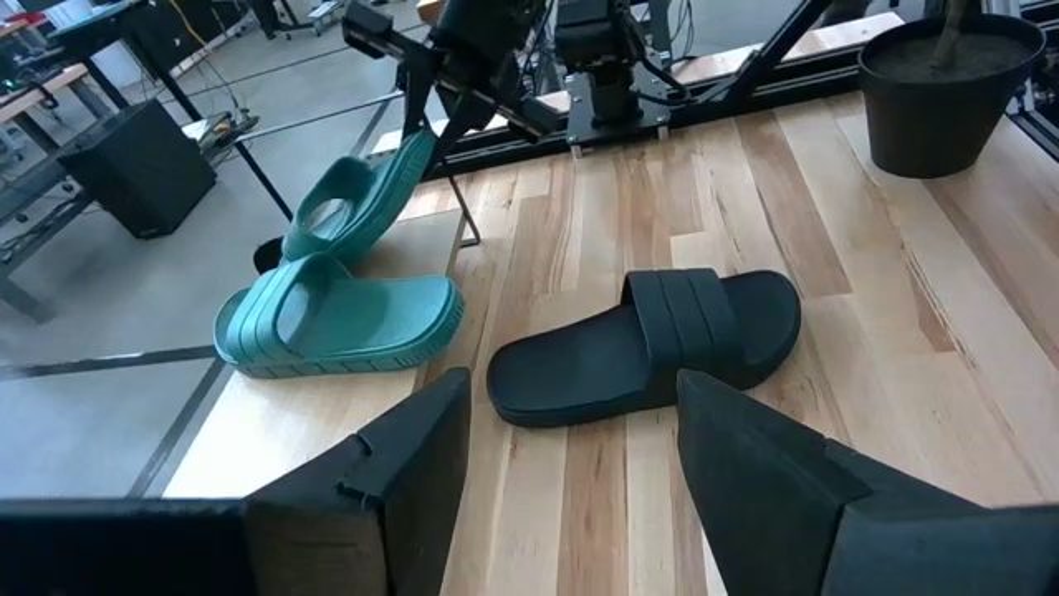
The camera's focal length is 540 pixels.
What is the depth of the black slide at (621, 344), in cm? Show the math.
Actual size ≈ 23.6 cm
Endpoints: (488, 372), (798, 307)
Size in the image = √((798 − 488)² + (372 − 307)²) = 317 px
Distance = focal length × actual size ÷ size in the image = 540 × 23.6 ÷ 317 = 40.2 cm
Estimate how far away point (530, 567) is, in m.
0.342
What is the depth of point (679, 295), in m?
0.386
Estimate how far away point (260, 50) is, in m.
5.553
